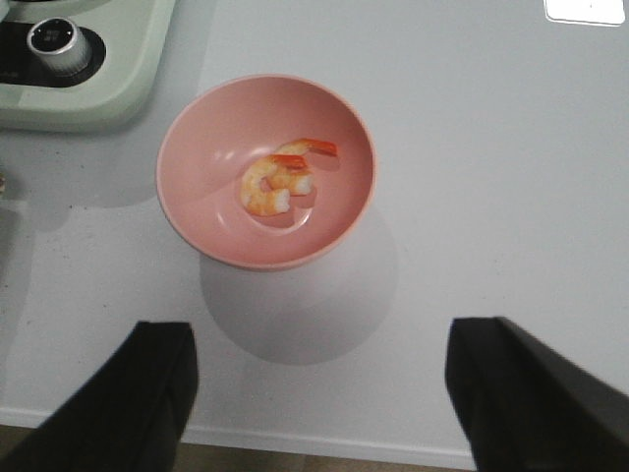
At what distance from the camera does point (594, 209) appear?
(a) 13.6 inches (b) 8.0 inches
a
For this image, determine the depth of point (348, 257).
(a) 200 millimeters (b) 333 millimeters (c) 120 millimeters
b
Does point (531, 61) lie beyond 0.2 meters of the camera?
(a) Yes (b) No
a
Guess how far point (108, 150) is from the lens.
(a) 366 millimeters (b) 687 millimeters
a
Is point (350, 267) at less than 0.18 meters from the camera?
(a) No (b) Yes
a
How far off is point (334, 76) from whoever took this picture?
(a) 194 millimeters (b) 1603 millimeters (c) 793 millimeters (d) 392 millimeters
d
